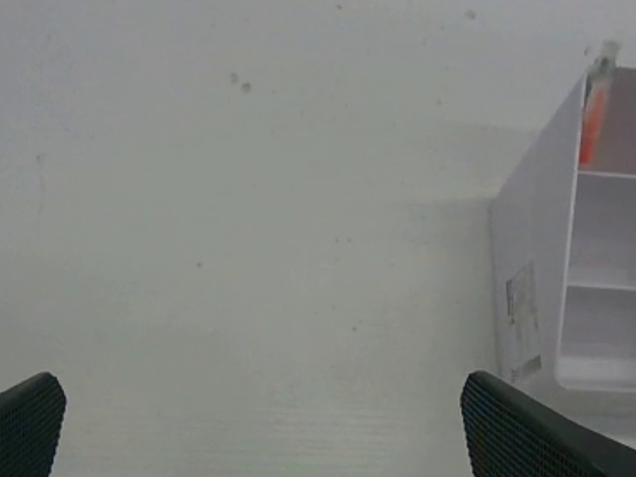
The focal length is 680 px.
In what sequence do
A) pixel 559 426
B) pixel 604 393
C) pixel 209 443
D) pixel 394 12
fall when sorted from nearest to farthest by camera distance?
pixel 559 426, pixel 604 393, pixel 209 443, pixel 394 12

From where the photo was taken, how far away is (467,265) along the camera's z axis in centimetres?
43.3

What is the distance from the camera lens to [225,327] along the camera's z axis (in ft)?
1.296

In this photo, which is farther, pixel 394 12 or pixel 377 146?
pixel 394 12

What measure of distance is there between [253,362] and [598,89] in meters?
0.228

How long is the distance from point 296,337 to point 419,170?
0.143 metres

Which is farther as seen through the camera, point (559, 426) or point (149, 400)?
point (149, 400)

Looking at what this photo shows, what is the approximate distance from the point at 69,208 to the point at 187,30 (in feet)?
0.505

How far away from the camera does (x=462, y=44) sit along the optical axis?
1.659ft

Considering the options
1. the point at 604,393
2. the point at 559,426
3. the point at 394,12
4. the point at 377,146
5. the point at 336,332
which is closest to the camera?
the point at 559,426

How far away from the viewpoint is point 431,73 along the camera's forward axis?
491 millimetres

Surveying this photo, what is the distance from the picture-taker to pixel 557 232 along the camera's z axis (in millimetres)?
345

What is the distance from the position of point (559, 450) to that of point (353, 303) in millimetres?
313

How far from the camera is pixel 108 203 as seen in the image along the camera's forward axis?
0.418 metres

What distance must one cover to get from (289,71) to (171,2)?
9.8cm

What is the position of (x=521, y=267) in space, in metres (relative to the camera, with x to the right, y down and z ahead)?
(0.115, 0.017, 0.387)

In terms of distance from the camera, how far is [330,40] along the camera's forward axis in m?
0.492

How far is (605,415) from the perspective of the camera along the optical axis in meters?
0.394

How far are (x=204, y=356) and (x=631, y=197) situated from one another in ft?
0.806

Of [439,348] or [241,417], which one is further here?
[439,348]

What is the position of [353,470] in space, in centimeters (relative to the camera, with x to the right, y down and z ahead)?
(2.0, 13.1, 37.0)

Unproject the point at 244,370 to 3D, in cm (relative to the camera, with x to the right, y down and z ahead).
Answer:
(-4.3, 7.7, 38.6)

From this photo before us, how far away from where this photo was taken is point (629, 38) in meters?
0.529
